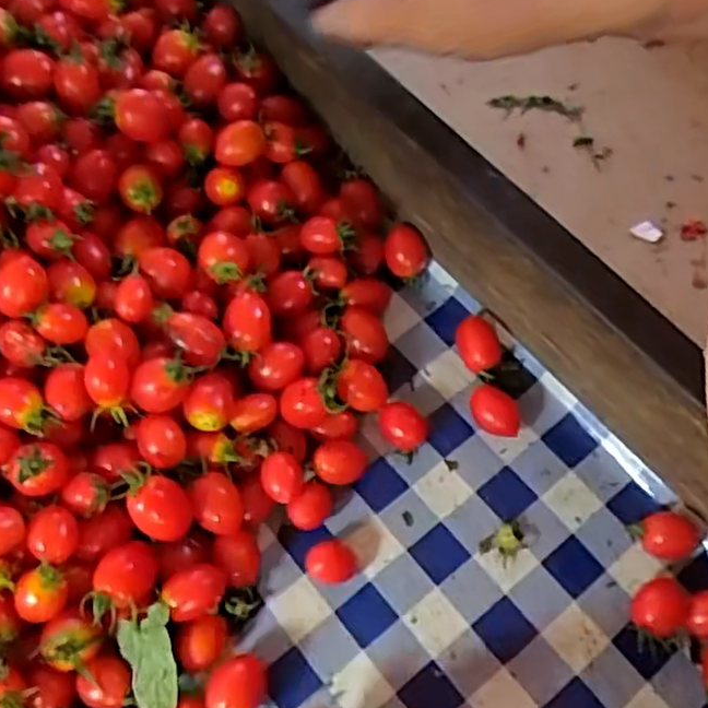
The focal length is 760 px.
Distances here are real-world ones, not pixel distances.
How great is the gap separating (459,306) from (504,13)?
171 millimetres

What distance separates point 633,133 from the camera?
5.415ft

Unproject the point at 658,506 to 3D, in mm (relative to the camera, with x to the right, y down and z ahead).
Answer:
(161, 81, 404)

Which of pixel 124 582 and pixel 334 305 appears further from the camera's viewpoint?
pixel 334 305

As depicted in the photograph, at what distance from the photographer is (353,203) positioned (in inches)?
18.31

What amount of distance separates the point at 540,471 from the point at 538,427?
0.03 metres

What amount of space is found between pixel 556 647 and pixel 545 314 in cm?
16.6

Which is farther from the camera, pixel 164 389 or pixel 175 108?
pixel 175 108

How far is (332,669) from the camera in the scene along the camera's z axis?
37.3 centimetres

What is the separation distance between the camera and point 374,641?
1.237 feet

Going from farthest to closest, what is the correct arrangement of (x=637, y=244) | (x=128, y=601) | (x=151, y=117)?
(x=637, y=244), (x=151, y=117), (x=128, y=601)

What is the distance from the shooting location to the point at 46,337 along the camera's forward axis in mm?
370

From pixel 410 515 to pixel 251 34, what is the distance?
12.40 inches

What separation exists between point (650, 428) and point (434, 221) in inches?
6.38

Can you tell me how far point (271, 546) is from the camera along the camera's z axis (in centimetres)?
40.2

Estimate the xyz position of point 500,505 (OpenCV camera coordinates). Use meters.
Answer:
(0.079, 0.081, 0.405)

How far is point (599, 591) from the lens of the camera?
15.15 inches

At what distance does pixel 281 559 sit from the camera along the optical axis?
400 mm

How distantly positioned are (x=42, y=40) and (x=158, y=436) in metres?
0.24

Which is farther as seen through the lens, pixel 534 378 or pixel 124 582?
pixel 534 378

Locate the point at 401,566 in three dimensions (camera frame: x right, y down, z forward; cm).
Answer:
(2.5, 11.1, 39.2)

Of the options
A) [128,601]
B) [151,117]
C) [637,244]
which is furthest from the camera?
[637,244]

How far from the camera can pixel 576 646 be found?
37.1cm
